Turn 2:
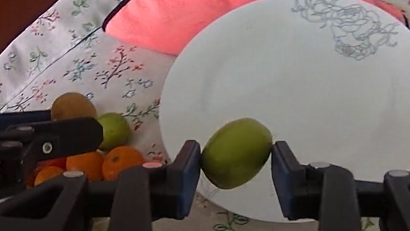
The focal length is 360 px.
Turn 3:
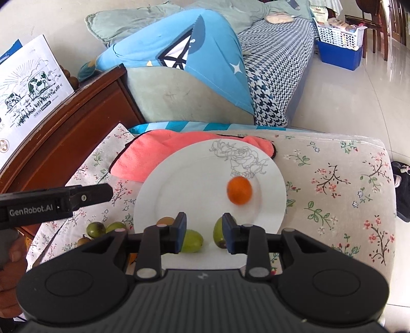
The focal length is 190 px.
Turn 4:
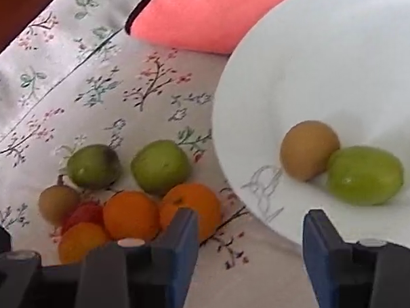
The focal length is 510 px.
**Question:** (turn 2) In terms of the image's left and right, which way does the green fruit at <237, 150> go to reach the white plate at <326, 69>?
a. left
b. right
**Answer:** b

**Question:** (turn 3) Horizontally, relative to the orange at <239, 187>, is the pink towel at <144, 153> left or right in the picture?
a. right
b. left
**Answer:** b

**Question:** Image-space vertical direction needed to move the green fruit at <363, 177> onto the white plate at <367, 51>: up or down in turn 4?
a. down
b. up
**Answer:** b

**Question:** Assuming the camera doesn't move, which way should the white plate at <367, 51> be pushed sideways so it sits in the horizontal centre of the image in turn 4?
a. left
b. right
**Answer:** a

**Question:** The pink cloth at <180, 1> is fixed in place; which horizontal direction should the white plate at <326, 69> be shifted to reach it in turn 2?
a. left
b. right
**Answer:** a

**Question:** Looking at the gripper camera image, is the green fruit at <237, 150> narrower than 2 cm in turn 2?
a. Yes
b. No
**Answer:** b

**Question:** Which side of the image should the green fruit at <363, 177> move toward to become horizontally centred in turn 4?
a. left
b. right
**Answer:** a

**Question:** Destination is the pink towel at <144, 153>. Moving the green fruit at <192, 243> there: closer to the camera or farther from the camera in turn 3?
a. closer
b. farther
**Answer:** b

